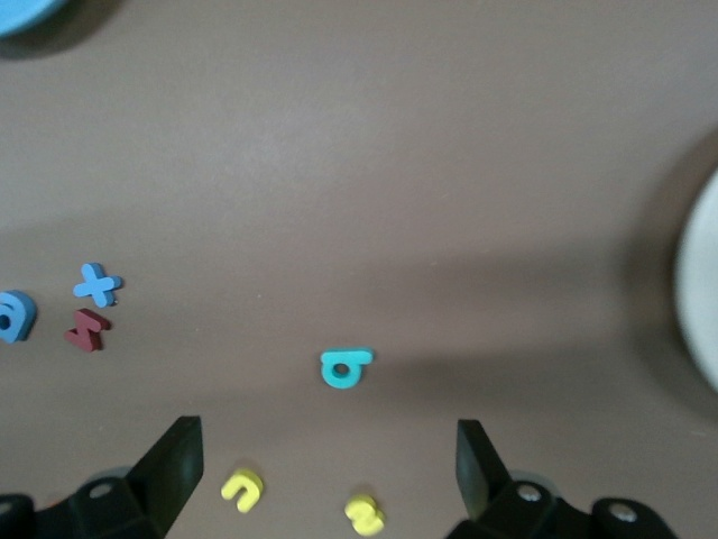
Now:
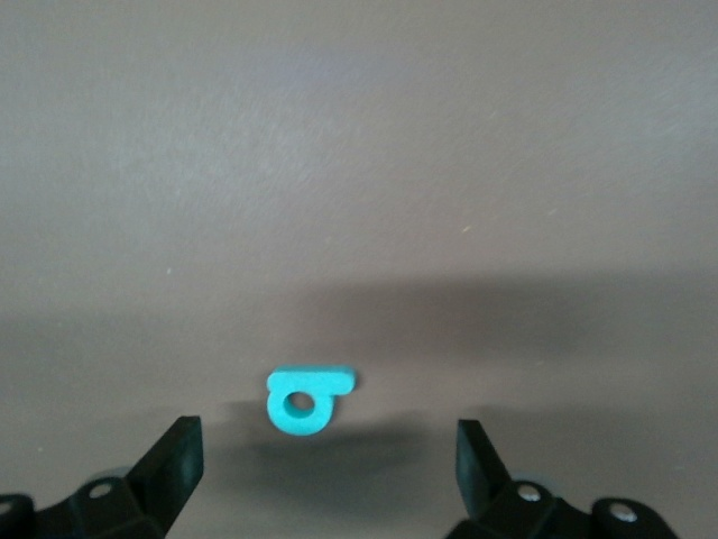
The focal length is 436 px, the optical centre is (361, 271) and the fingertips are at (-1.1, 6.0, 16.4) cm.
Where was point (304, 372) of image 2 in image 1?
[343, 351]
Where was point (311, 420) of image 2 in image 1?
[347, 379]
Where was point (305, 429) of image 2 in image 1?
[344, 385]
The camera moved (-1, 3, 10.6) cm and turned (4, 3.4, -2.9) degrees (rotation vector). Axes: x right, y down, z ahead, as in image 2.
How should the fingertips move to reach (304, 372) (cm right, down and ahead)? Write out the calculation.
Same point in image 1: (343, 351)
Lens distortion: small, but the point shifts too little to triangulate reliably
Depth ~ 16.2 cm
Right of the camera = (x - centre x) * depth / focal length = (304 - 361) * 16.2 / 436 = -2.1 cm
Down from the camera = (y - centre y) * depth / focal length = (372 - 271) * 16.2 / 436 = 3.8 cm
Offset = (right, down, depth) - fingertips = (-2.1, 3.8, 16.2) - (-1.1, 6.0, 16.4) = (-1.0, -2.2, -0.2) cm
If I closed now, would that point be between the fingertips? no
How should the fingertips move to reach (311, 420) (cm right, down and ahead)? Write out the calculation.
Same point in image 1: (347, 379)
Lens distortion: small
With the camera's turn undone = (347, 379) rotated by (-4, -3.4, 2.9) degrees = (314, 411)
Disparity in y = 411 - 420 = -9 px, too small to triangulate
Depth ~ 16.1 cm
Right of the camera = (x - centre x) * depth / focal length = (311 - 361) * 16.1 / 436 = -1.8 cm
Down from the camera = (y - centre y) * depth / focal length = (420 - 271) * 16.1 / 436 = 5.5 cm
Offset = (right, down, depth) - fingertips = (-1.8, 5.5, 16.1) - (-1.1, 6.0, 16.4) = (-0.7, -0.5, -0.3) cm
If I closed now, would that point be between the fingertips? yes
